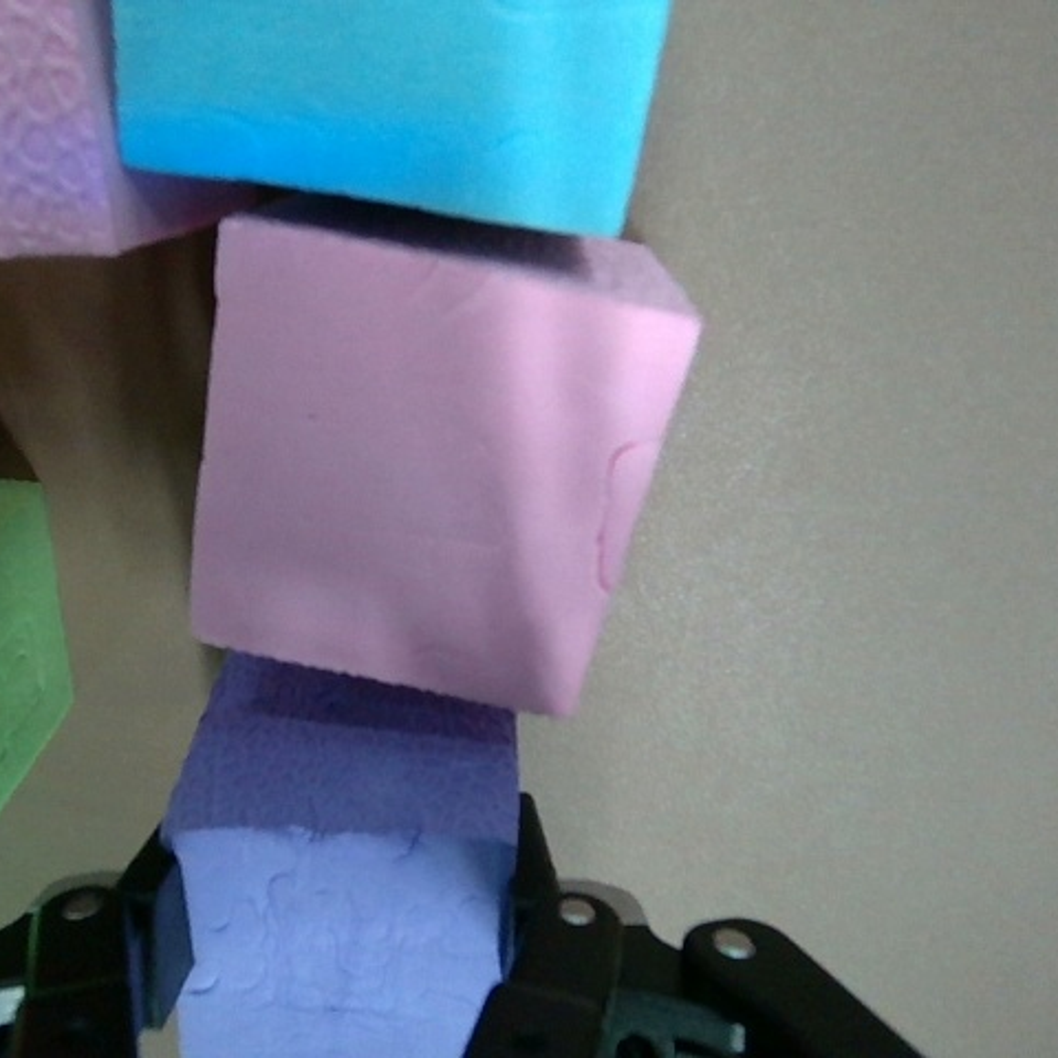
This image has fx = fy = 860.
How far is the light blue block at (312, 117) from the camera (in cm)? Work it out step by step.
True size ≈ 5.9 cm
Endpoints: (120, 117), (644, 117)
Size in the image = 644 - 120 = 524 px
Depth = focal length × true size / size in the image = 860 × 5.9 / 524 = 9.7 cm
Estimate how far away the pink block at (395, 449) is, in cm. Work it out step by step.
True size ≈ 5.8 cm
Endpoints: (207, 422), (647, 487)
Size in the image = √((647 - 207)² + (487 - 422)²) = 445 px
Depth = focal length × true size / size in the image = 860 × 5.8 / 445 = 11.2 cm
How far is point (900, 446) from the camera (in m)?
0.16
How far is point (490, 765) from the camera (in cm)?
13.5
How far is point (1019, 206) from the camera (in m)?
0.14
